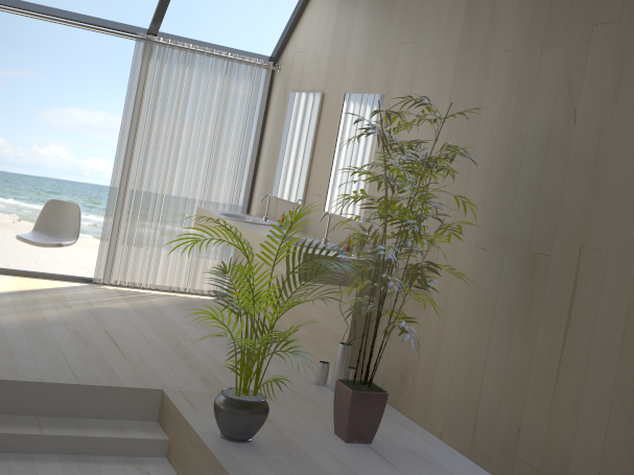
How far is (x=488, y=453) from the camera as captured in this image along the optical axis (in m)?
4.55

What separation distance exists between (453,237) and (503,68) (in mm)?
957

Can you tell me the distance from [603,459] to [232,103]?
4.91 metres

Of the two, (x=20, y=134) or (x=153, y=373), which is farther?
(x=20, y=134)

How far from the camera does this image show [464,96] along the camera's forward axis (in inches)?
203

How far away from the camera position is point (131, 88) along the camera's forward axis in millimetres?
7514

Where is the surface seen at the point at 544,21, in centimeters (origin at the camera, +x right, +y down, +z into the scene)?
(114, -108, 454)

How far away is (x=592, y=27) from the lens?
4192mm

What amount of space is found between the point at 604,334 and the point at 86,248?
14872 mm

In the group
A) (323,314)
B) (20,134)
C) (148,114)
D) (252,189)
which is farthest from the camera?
(20,134)

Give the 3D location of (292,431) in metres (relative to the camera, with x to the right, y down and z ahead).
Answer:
(-0.12, 0.95, 4.63)

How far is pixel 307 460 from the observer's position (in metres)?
4.23

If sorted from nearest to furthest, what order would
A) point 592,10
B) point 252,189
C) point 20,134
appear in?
point 592,10
point 252,189
point 20,134

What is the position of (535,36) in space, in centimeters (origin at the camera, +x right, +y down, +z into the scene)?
(110, -102, 459)

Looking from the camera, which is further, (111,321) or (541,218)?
(111,321)

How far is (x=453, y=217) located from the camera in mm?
5091

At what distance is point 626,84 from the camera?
395cm

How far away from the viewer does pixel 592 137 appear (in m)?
4.11

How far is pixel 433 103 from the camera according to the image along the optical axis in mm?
5445

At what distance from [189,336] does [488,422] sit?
8.16ft

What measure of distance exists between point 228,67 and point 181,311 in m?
2.13

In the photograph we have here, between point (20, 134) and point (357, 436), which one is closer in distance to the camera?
point (357, 436)

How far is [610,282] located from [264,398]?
1645 millimetres
